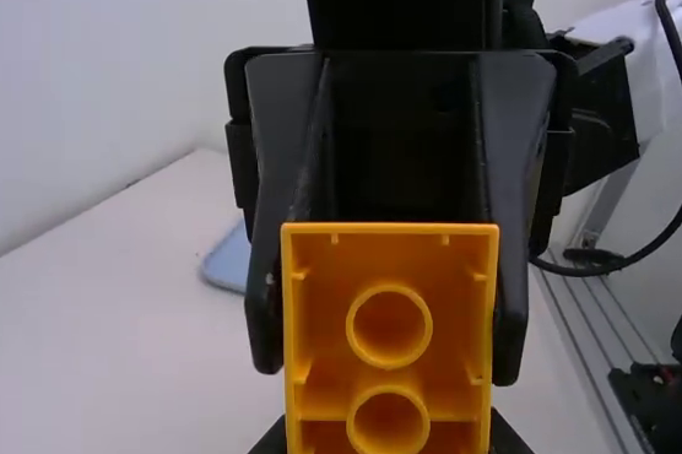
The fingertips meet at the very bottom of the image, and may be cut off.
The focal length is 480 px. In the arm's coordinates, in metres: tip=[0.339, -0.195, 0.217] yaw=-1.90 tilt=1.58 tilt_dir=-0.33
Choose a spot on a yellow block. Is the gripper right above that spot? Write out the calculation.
Yellow block: at (390, 301)
Spot straight below the gripper: (388, 436)
Error right in the picture: about -0.007 m
Error up in the picture: about -0.004 m
Picture right, in the arm's axes = (cos(yaw), sin(yaw)) = (cos(-1.90), sin(-1.90)) = (-0.323, -0.946)
Picture up, in the arm's axes = (-sin(yaw), cos(yaw)) = (0.946, -0.323)
Move = error right * picture right + error up * picture up = -0.007 * (-0.323, -0.946) + (-0.004) * (0.946, -0.323) = (-0.002, 0.008) m
Goal = tip + move = (0.339, -0.195) + (-0.002, 0.008) = (0.337, -0.187) m
Length of the move = sqrt((-0.002)^2 + 0.008^2) = 0.008 m
Lined up (within 0.02 m)? 0.008 < 0.02, so yes
